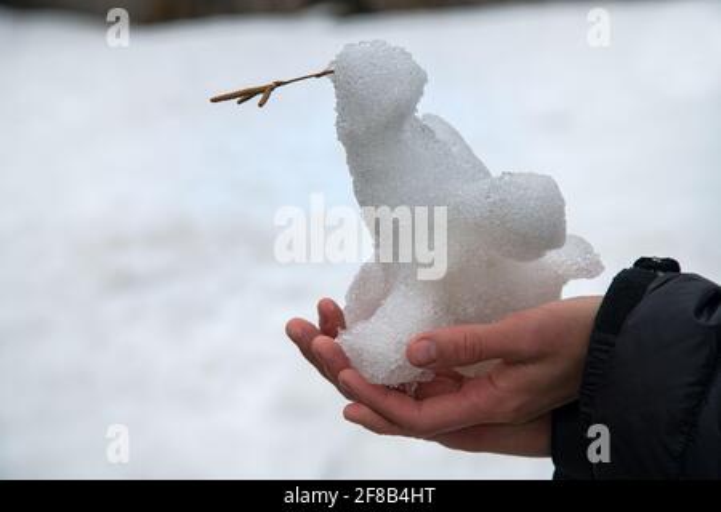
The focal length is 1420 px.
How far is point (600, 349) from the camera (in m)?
0.761
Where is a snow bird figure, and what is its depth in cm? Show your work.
Location: (475, 205)
Edges: (362, 42), (484, 368)
Size in pixels = sqrt((484 - 362)^2 + (368 - 42)^2) = 348 px
True size: about 19.0 cm
Depth = focal length * true size / size in pixels = 1420 * 19.0 / 348 = 77.5 cm
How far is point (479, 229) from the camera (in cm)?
75.8
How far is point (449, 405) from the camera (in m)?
0.774
